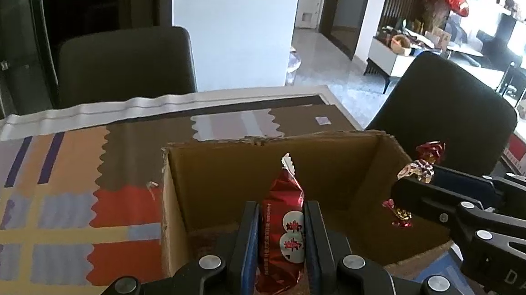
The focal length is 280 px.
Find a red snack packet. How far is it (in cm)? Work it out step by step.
Location: (283, 218)
Edges: (260, 223), (303, 226)
Apparent span = sqrt((303 - 260)^2 + (226 - 223)^2) = 43 px
Actual span: about 1.8 cm
Distance = focal length * actual span / apparent span = 280 * 1.8 / 43 = 11.7 cm
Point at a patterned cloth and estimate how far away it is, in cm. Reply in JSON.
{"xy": [60, 216], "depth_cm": 30.1}
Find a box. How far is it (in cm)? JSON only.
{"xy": [348, 171], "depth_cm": 31.6}
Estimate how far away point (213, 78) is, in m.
1.387
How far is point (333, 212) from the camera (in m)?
0.370
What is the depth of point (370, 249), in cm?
32.7
